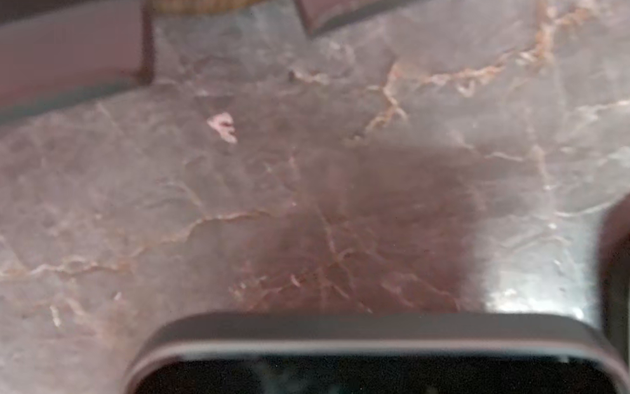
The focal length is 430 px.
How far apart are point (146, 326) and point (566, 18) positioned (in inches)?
4.03

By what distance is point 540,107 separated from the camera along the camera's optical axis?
81 mm

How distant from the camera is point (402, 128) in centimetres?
8.4

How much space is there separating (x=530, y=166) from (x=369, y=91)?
0.117 feet

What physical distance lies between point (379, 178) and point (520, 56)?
0.115 ft

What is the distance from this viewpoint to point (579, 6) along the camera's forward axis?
7.7cm

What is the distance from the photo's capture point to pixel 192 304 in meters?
0.093

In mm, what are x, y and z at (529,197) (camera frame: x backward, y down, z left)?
(-84, 0, -45)

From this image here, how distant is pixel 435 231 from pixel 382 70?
3.2 centimetres

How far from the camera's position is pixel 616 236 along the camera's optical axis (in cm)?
8.4

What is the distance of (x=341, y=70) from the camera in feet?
0.273

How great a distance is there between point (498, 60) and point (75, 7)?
0.068 m

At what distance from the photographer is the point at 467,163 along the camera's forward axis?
0.276ft

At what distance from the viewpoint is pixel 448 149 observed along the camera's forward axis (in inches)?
3.30

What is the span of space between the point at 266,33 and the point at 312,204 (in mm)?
31

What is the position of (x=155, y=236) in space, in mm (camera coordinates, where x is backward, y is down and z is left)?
(-92, 8, 31)

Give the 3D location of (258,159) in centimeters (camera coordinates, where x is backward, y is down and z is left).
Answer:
(-8.7, -0.7, 1.0)

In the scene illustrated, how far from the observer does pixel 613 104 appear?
0.080 metres
